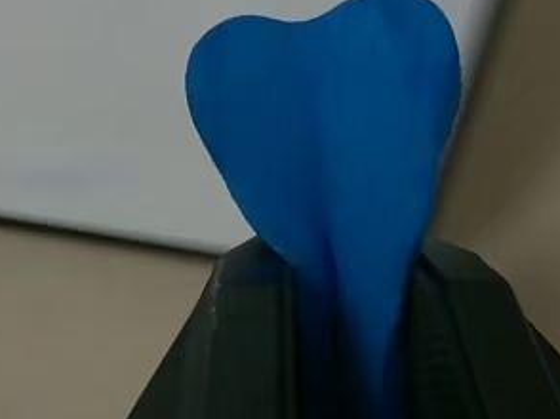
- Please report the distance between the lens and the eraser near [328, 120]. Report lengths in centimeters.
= 8.6
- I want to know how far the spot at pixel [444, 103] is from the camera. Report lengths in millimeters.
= 87
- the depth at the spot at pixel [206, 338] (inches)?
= 2.7
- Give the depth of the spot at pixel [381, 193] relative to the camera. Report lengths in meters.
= 0.082
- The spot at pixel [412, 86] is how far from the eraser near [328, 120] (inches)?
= 0.4
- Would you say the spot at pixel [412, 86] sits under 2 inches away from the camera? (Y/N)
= N.
